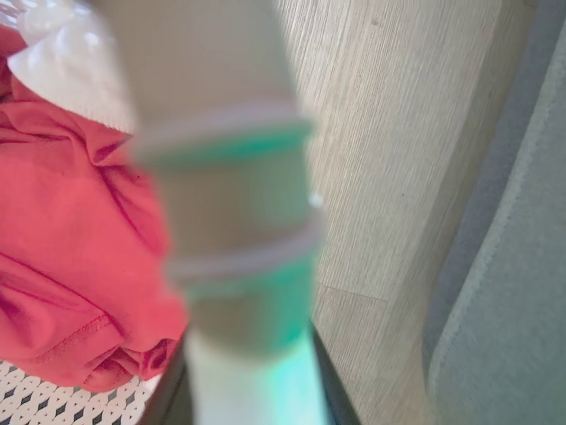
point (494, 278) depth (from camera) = 18.4 cm
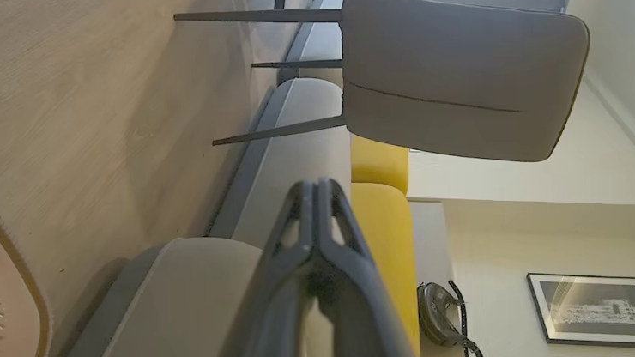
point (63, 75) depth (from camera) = 67.0 cm
